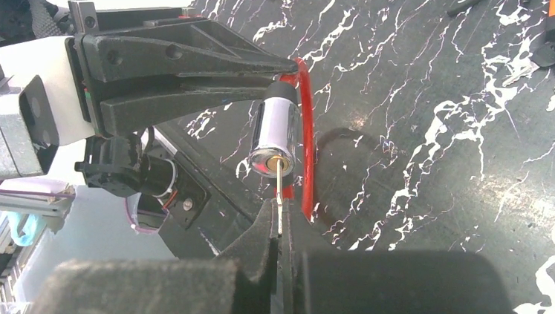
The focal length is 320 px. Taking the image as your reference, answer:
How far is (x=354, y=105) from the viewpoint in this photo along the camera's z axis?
394 mm

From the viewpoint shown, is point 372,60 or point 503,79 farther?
point 372,60

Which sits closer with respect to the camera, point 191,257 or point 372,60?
point 372,60

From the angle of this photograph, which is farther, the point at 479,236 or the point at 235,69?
the point at 479,236

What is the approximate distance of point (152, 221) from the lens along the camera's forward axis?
1.810 ft

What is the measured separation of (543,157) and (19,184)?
893 millimetres

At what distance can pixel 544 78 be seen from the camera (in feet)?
0.948

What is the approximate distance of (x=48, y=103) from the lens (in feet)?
0.590

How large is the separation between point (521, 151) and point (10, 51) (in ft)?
1.238

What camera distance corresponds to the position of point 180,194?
524 mm

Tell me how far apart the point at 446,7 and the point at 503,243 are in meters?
0.261

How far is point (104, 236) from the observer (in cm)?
62.3

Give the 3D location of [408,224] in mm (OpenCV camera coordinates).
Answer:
(133, 69, 321)

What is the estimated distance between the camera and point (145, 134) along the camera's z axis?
59.6 centimetres

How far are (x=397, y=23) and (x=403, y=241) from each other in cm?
26.0

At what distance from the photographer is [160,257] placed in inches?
20.33

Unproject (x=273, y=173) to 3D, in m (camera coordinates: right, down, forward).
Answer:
(-0.002, 0.008, 0.157)

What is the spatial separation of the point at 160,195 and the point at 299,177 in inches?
9.94

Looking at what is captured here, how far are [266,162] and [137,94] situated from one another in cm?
9.7

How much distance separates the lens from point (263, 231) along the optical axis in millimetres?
100

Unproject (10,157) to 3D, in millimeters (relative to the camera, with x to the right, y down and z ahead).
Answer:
(-123, 0, 150)

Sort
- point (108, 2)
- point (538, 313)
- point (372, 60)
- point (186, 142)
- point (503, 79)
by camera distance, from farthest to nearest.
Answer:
point (108, 2) > point (186, 142) > point (372, 60) > point (503, 79) > point (538, 313)

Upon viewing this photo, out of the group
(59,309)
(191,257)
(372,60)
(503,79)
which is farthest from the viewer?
(191,257)
